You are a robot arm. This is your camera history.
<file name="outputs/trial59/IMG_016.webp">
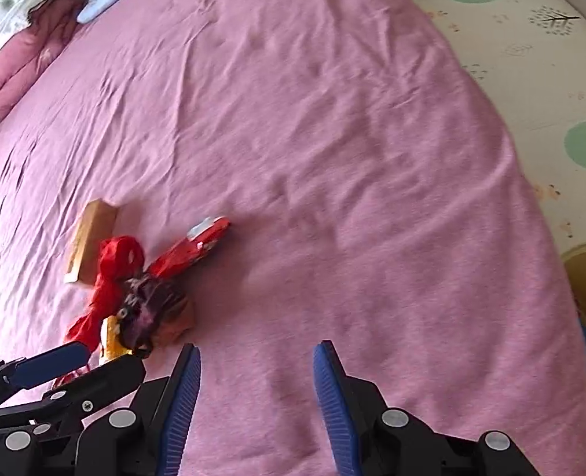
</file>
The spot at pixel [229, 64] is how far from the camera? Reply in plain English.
Somewhere near 481 millimeters.
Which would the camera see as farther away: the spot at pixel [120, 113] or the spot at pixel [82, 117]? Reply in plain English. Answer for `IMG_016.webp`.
Probably the spot at pixel [82, 117].
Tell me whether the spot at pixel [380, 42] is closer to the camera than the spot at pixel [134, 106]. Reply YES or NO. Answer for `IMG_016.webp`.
YES.
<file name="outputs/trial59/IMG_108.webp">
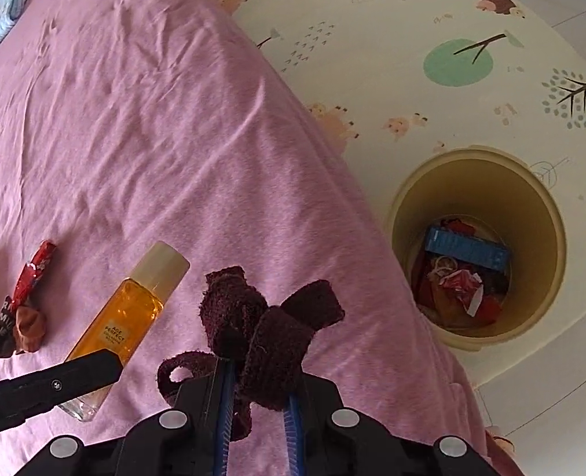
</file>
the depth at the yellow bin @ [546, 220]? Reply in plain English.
About 438 millimeters from the camera.
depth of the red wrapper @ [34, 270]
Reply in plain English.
332 millimeters from the camera.
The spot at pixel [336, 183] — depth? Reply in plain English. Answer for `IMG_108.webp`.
Its depth is about 296 millimeters.
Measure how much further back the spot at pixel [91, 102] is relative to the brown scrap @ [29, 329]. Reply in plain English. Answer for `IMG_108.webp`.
Looks like 101 millimeters.
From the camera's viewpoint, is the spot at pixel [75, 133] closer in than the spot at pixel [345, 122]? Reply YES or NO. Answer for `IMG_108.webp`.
YES.
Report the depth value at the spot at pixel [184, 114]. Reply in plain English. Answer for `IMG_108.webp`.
It's roughly 342 millimeters from the lens.
